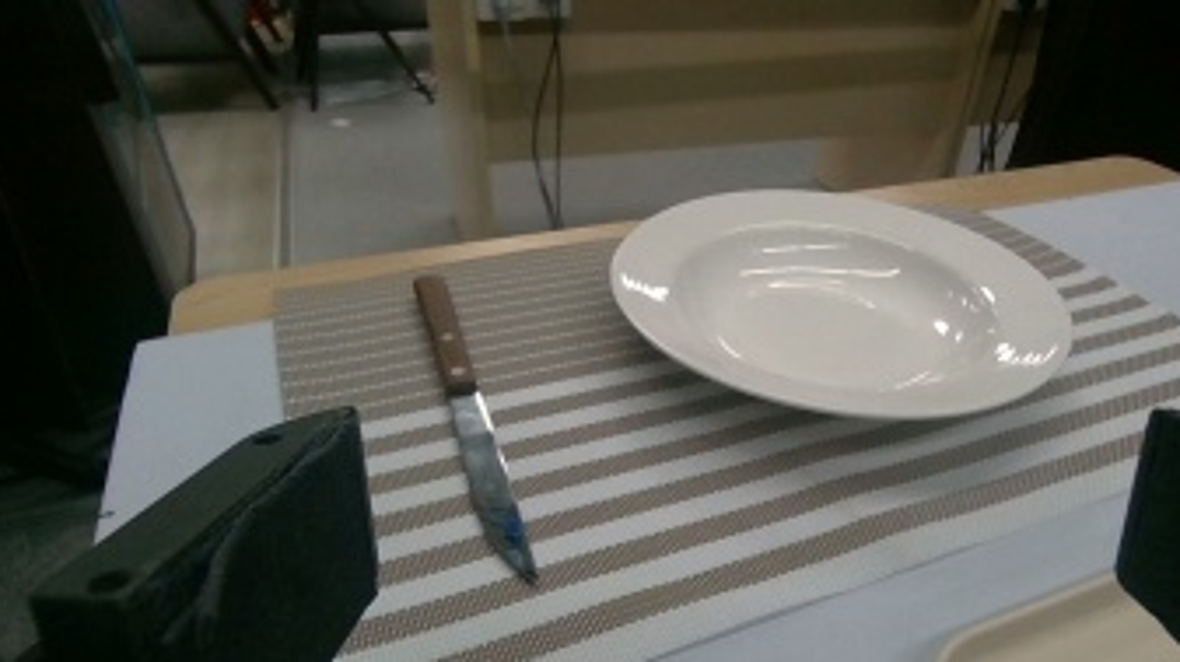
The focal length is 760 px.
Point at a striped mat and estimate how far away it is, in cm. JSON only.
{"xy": [765, 509], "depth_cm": 28.6}
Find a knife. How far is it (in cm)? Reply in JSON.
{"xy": [470, 422], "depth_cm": 31.2}
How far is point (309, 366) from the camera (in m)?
0.344
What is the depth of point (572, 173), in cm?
243.3
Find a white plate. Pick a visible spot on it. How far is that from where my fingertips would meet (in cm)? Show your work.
Where the fingertips would meet: pixel (733, 434), depth ~ 11.2 cm
White plate: pixel (835, 299), depth ~ 40.0 cm
Ahead = object depth - fingertip depth = 40.0 - 11.2 = 28.8 cm
Right of the fingertips ~ 7.9 cm
Down from the fingertips ~ -6.6 cm
Straight-line distance = sqrt(ahead**2 + right**2 + down**2) = sqrt(28.8**2 + 7.9**2 + (-6.6)**2) = 30.6 cm
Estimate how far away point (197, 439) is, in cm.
30.1
